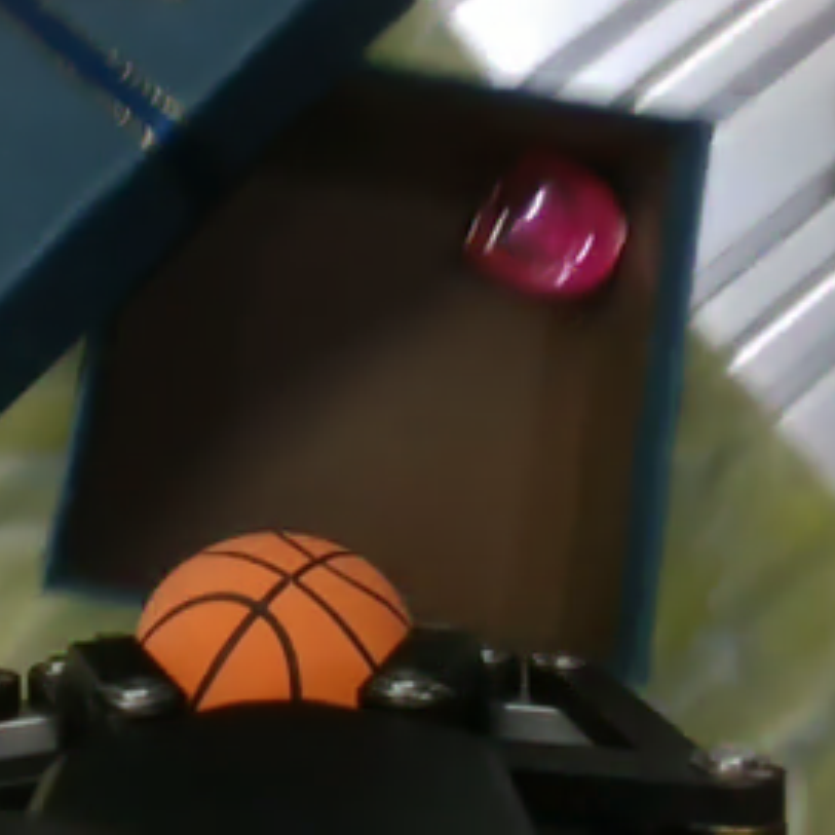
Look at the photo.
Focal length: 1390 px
Operator: From this photo, how wide is the pink toy at x=546, y=232?
1. 0.06 m
2. 0.04 m
Robot: 2
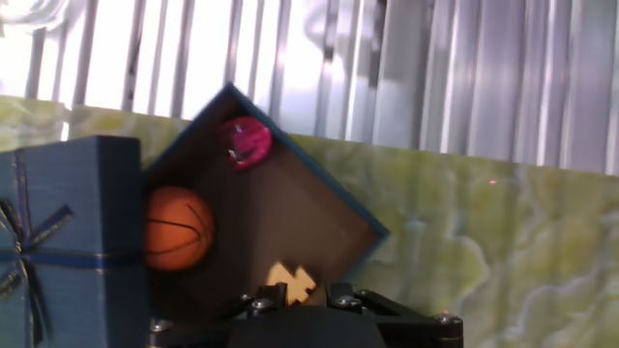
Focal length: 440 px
Operator: From this photo, how wide is the orange basketball at x=179, y=216?
1. 0.18 m
2. 0.05 m
3. 0.09 m
Robot: 2
